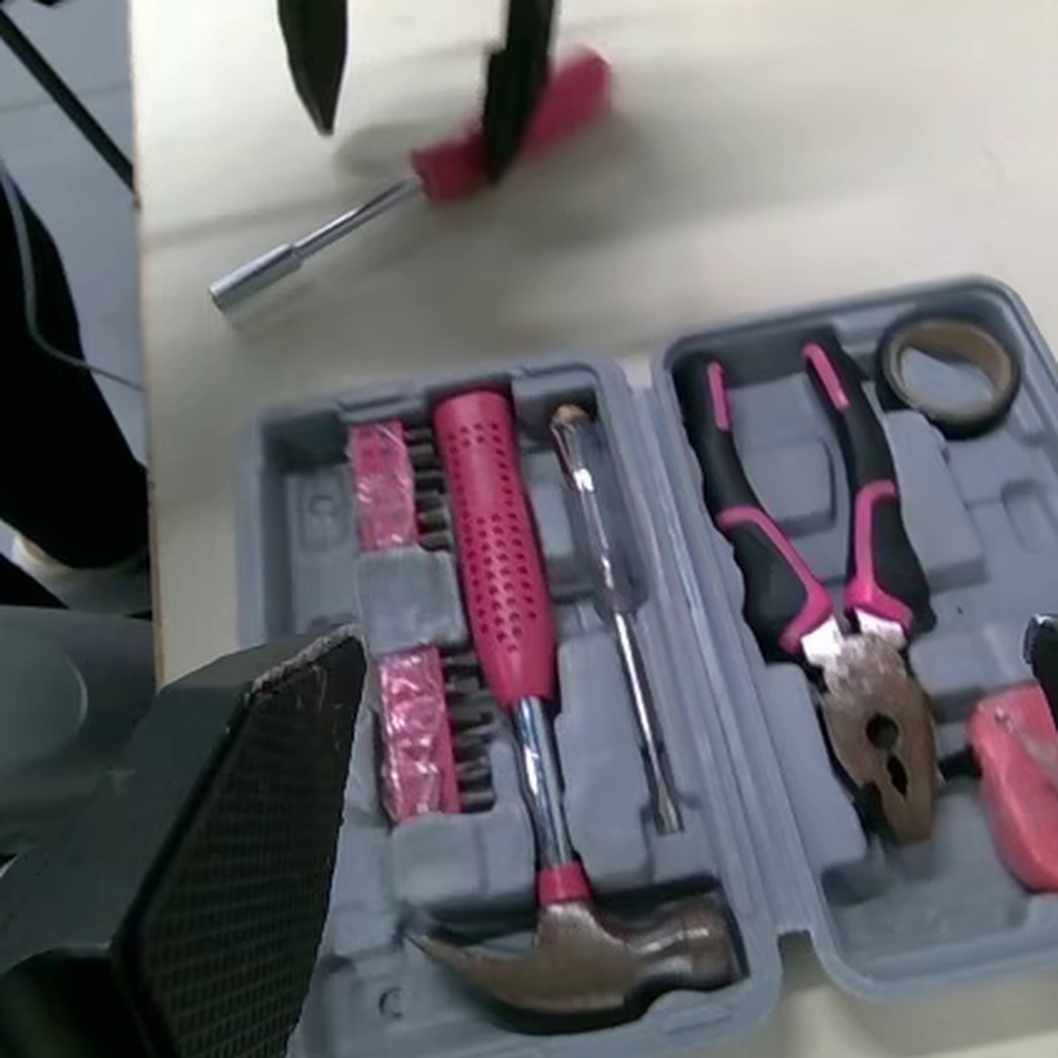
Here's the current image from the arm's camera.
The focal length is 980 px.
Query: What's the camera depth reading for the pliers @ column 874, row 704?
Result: 24.7 centimetres
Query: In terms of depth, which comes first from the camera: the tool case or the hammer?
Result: the hammer
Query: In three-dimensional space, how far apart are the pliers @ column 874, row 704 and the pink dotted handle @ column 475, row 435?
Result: 13.7 centimetres
